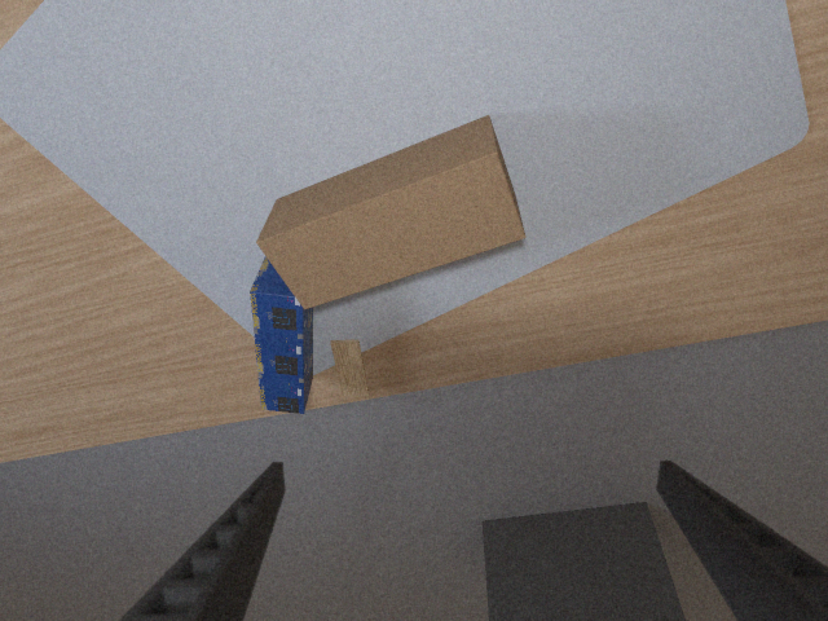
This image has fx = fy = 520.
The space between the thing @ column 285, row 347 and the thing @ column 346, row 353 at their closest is 1.9cm.
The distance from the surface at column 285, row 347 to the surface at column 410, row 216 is 19.5cm.
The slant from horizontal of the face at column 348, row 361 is 0 degrees.
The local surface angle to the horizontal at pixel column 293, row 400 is 0 degrees.
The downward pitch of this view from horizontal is 50 degrees.
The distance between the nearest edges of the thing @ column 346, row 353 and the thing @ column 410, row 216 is 10.2cm.
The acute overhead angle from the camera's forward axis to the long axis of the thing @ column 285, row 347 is 5 degrees.
